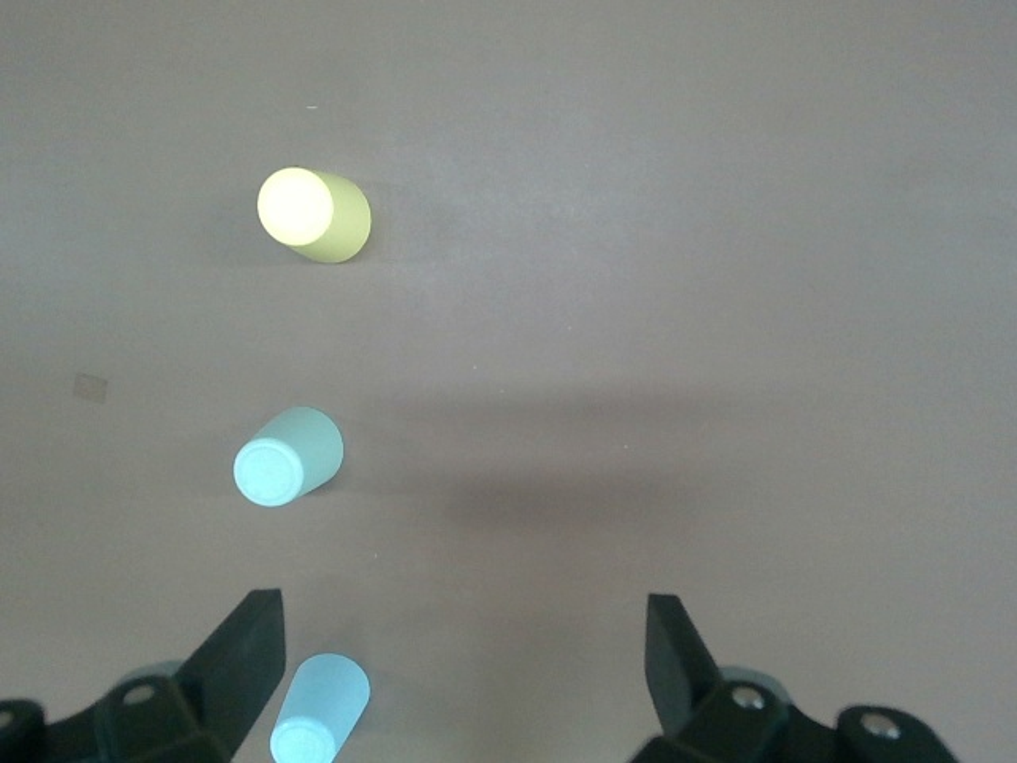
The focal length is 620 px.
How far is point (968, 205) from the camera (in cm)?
52.7
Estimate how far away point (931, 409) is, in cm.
55.3
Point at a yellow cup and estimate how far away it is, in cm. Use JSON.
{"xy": [312, 210], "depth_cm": 45.2}
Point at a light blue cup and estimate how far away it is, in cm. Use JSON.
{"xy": [294, 453], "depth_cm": 48.2}
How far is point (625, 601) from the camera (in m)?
0.583
